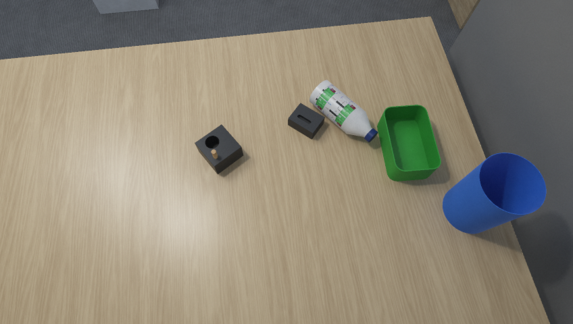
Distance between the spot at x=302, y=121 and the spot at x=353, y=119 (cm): 11
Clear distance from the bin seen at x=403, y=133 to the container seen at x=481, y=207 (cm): 5
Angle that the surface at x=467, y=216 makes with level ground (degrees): 89
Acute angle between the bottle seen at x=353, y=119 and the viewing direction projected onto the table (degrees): 46
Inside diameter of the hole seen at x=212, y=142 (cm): 3
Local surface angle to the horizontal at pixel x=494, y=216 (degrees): 89
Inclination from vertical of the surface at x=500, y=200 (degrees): 1
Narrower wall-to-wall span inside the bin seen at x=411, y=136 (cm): 9
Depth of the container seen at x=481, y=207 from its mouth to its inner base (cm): 16
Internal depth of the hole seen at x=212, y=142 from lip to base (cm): 3
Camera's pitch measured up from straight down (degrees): 23
